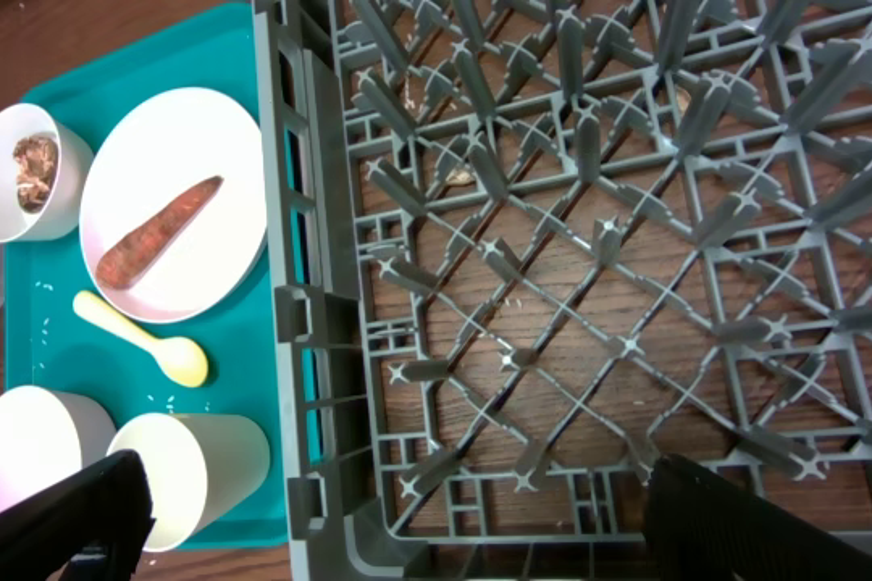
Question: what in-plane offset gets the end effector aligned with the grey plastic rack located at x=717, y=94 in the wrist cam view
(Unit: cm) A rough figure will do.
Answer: 14 centimeters right, 5 centimeters up.

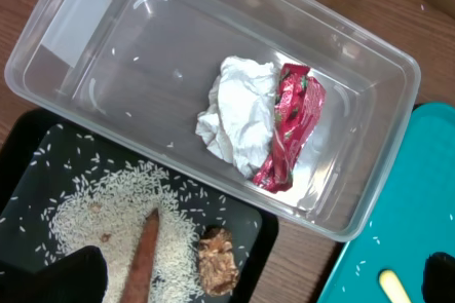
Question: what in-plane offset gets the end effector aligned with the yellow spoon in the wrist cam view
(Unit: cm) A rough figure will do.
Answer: 15 centimeters right, 24 centimeters down.

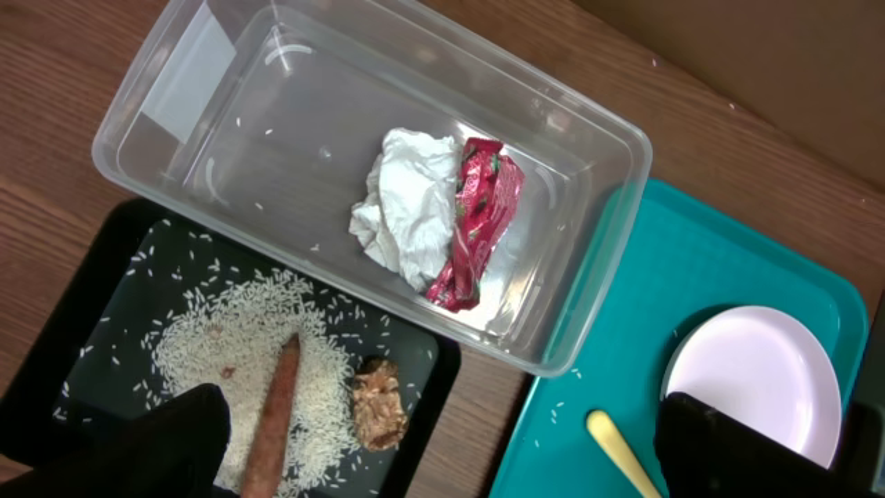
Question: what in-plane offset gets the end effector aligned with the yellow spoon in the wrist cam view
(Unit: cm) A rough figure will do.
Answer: 14 centimeters right, 24 centimeters down.

